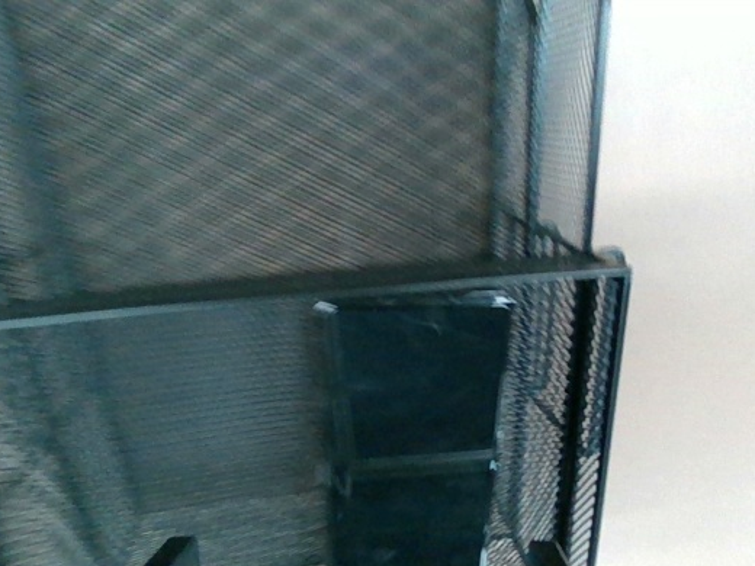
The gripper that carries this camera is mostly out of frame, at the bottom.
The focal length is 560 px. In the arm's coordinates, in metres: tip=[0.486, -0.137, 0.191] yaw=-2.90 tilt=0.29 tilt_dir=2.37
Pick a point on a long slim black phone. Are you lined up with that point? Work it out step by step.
Long slim black phone: at (410, 465)
Going straight down, the gripper lands at: (352, 453)
Offset right in the picture: about 0.022 m
Offset up in the picture: about -0.007 m
Picture right, in the arm's axes = (cos(yaw), sin(yaw)) = (cos(-2.90), sin(-2.90)) = (-0.971, -0.239)
Picture up, in the arm's axes = (-sin(yaw), cos(yaw)) = (0.239, -0.971)
Move = offset right * picture right + offset up * picture up = 0.022 * (-0.971, -0.239) + (-0.007) * (0.239, -0.971) = (-0.023, 0.002) m
Goal = tip + move = (0.486, -0.137) + (-0.023, 0.002) = (0.463, -0.135) m
Distance to move = sqrt((-0.023)^2 + 0.002^2) = 0.023 m
Lined up (within 0.02 m)? 0.023 >= 0.02, so no
